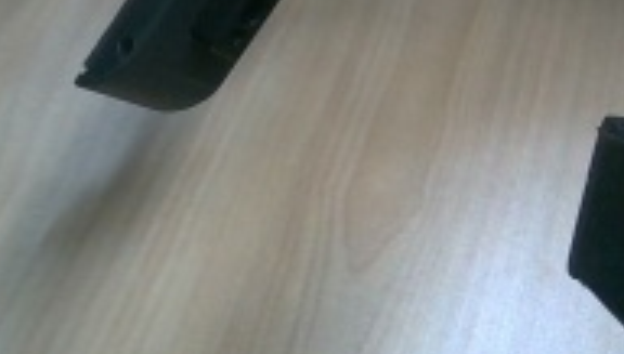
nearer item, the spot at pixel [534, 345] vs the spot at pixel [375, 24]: the spot at pixel [534, 345]
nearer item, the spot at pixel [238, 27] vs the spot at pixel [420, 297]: the spot at pixel [238, 27]
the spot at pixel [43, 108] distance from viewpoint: 23 cm
